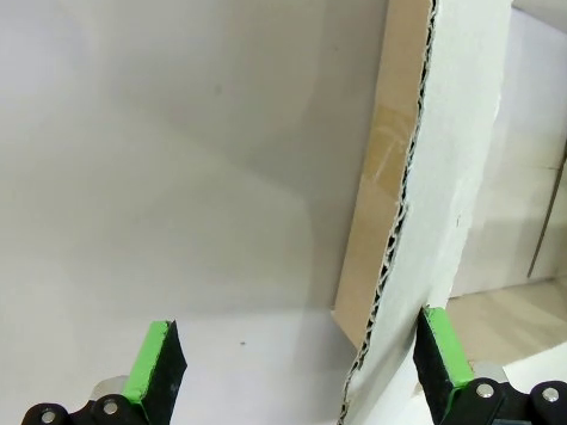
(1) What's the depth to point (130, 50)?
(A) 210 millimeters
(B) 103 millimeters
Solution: A
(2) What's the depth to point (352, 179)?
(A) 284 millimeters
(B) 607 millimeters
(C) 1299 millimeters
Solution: A
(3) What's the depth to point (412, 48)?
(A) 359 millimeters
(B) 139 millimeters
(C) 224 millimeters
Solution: C
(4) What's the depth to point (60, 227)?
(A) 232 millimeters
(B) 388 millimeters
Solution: A
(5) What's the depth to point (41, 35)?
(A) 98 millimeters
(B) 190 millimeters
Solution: B
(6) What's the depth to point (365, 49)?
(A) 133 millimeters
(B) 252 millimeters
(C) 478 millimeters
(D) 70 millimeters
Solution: B
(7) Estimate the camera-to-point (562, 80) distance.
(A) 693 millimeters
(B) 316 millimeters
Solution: B
